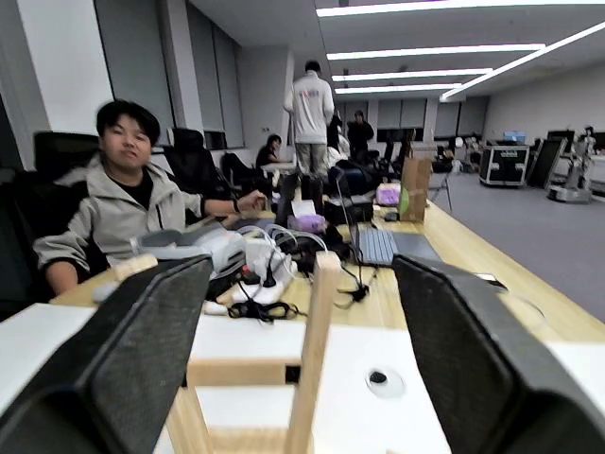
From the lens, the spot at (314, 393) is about 20.1 cm away.
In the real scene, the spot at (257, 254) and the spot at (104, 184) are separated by 72.6 cm, point to point.
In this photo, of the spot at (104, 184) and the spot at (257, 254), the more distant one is the spot at (104, 184).
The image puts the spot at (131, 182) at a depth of 111.8 cm.
